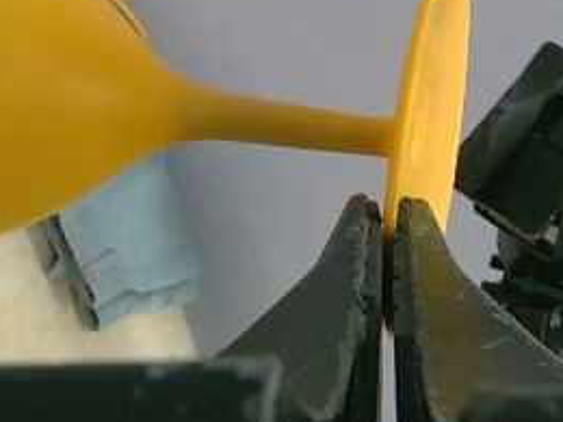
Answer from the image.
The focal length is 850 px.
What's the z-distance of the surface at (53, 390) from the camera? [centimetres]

3.6 centimetres.

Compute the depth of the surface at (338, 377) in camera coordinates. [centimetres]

7.4 centimetres.

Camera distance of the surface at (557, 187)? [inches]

16.8 inches.

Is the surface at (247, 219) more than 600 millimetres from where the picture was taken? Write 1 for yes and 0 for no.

1

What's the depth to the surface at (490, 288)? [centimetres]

52.4 centimetres.

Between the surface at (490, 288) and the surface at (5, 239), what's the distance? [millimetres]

443 millimetres.

